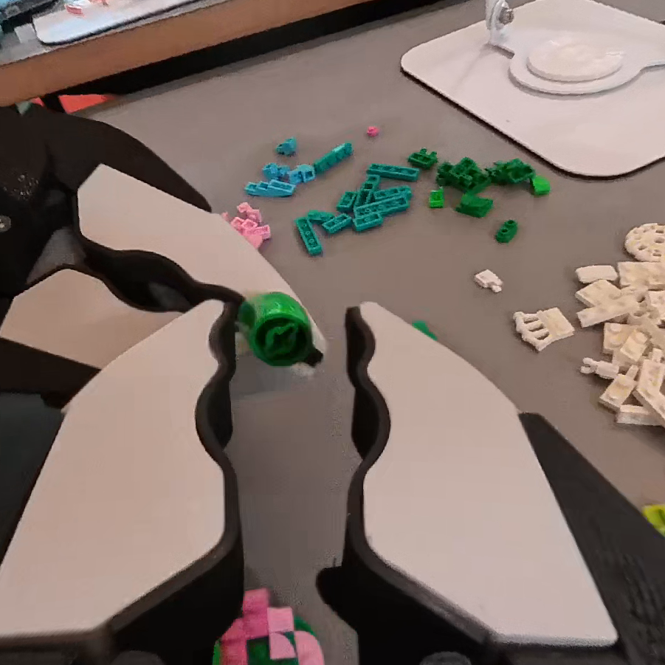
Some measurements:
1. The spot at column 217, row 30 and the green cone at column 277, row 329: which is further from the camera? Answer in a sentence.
Given the spot at column 217, row 30 and the green cone at column 277, row 329, the farther one from the lens is the spot at column 217, row 30.
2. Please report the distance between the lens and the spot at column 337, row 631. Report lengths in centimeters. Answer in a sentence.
Looking through the camera, the spot at column 337, row 631 is about 20.2 centimeters away.
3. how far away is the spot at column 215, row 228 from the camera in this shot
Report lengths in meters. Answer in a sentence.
The camera sees the spot at column 215, row 228 at a depth of 0.180 meters.
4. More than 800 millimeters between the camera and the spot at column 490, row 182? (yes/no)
no
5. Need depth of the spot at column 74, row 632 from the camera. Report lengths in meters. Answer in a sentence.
In this image, the depth of the spot at column 74, row 632 is roughly 0.061 meters.
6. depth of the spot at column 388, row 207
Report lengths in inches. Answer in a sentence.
The estimated depth of the spot at column 388, row 207 from the camera is 14.0 inches.
